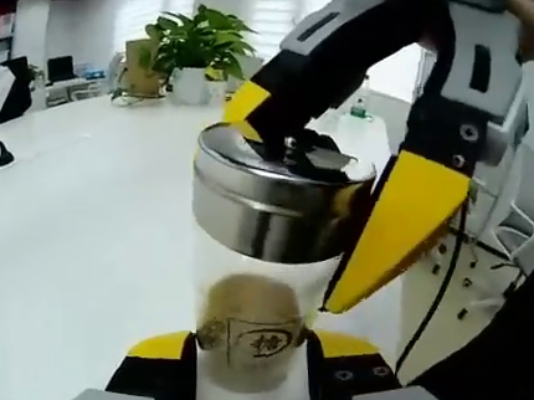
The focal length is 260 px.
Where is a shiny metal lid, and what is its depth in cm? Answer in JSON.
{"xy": [275, 211], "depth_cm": 6.2}
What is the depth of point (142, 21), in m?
2.496
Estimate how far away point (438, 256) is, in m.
1.654
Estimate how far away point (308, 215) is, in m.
0.063
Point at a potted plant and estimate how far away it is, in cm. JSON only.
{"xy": [200, 47], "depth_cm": 69.3}
